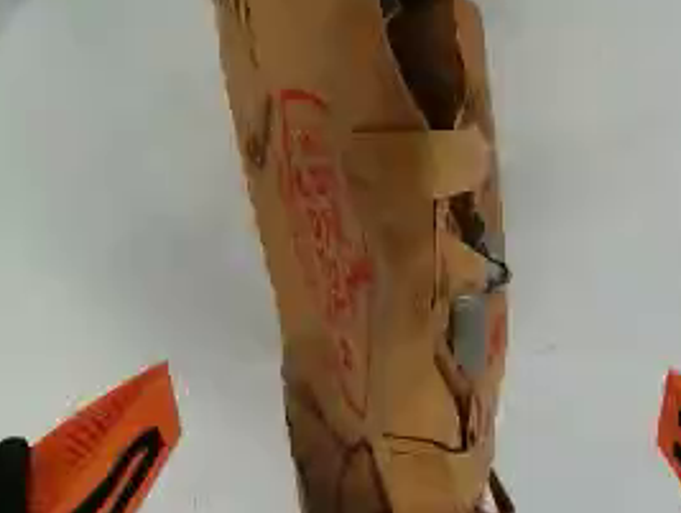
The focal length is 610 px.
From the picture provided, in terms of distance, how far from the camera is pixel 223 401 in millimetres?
587

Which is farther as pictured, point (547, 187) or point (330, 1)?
point (547, 187)

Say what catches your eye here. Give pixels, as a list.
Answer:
- bag (353, 205)

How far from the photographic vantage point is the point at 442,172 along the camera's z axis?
0.18 meters

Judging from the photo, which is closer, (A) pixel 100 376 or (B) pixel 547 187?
(B) pixel 547 187

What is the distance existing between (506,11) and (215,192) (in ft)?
0.90

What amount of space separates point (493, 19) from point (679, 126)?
0.17m

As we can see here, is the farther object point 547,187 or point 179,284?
point 179,284

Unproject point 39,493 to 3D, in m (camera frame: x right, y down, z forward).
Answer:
(-0.061, 0.049, 0.133)

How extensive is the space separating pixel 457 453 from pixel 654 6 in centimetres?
38.4

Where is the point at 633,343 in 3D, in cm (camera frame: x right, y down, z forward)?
(25.7, 7.7, 50.9)

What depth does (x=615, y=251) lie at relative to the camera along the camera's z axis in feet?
1.60

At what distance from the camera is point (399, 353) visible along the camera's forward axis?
0.704ft

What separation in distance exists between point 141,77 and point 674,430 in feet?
1.52

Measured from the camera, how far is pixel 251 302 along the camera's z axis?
550 mm

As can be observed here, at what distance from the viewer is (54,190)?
0.54 m

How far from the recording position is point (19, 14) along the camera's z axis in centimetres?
50.3

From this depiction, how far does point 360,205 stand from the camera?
21.0 centimetres
